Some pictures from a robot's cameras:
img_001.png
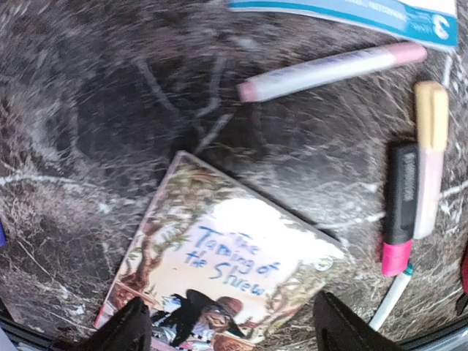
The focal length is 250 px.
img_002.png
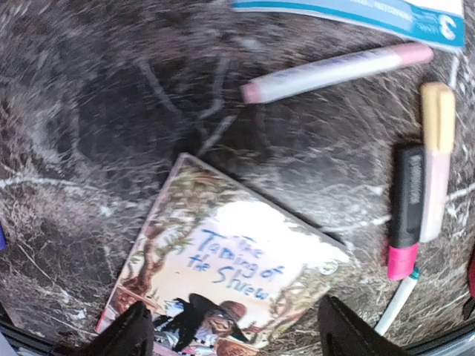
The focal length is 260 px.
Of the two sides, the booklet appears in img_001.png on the right.
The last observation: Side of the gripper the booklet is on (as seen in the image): right
